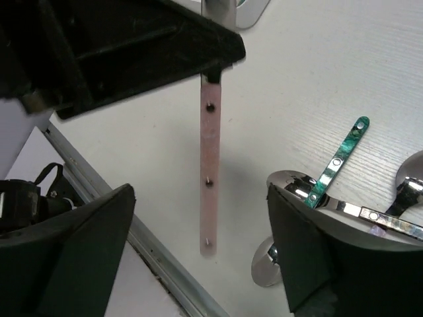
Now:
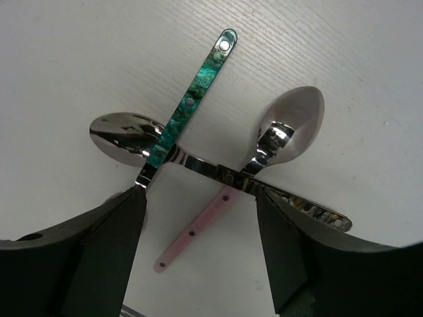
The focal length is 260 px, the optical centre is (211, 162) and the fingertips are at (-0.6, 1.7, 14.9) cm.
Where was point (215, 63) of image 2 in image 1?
[355, 137]
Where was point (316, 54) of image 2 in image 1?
out of view
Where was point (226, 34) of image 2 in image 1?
[361, 119]
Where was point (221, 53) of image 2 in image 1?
[358, 130]
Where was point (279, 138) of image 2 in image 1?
[417, 188]
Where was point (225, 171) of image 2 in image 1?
[370, 211]
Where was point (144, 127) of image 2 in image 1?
[302, 178]
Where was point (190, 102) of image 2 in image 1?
[337, 162]
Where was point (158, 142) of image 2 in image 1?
[313, 189]
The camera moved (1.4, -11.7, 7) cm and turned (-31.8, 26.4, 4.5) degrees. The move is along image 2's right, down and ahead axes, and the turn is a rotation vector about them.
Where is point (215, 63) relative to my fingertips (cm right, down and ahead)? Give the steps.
Same point in image 1: (355, 137)
Lens distortion: small
Without the rotation = (355, 137) rotated by (31.8, -26.4, -4.5) degrees = (228, -30)
Shift in y = -30 − 63 = -93 px
Pixels from centre = -30 − 162 = -192 px
Depth = (focal length × move down − pixels from centre × move ahead) ÷ shift = (260 × (-11.7) − (-192) × 7) ÷ (-93) = (-3042 − (-1344)) ÷ (-93) = -1698 ÷ (-93) = 18.3 cm
Right of the camera = (x − centre x) × depth ÷ focal length = (215 − 211) × 18.3 ÷ 260 = 0.3 cm
Down from the camera = (y − centre y) × depth ÷ focal length = (63 − 162) × 18.3 ÷ 260 = -7.0 cm
From the fingertips = (right, down, depth) − fingertips = (0.3, -7.0, 18.3) − (-0.6, 1.7, 14.9) = (0.9, -8.7, 3.4) cm
Would closing now pinch that exact spot? no
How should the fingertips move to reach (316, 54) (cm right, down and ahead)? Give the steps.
Same point in image 1: out of view, so can't triangulate
Depth ≈ 18.5 cm
Right of the camera = (x − centre x) × depth ÷ focal length = (316 − 211) × 18.5 ÷ 260 = 7.5 cm
Down from the camera = (y − centre y) × depth ÷ focal length = (54 − 162) × 18.5 ÷ 260 = -7.7 cm
From the fingertips = (right, down, depth) − fingertips = (7.5, -7.7, 18.5) − (-0.6, 1.7, 14.9) = (8.1, -9.4, 3.6) cm
Would closing now pinch that exact spot? no
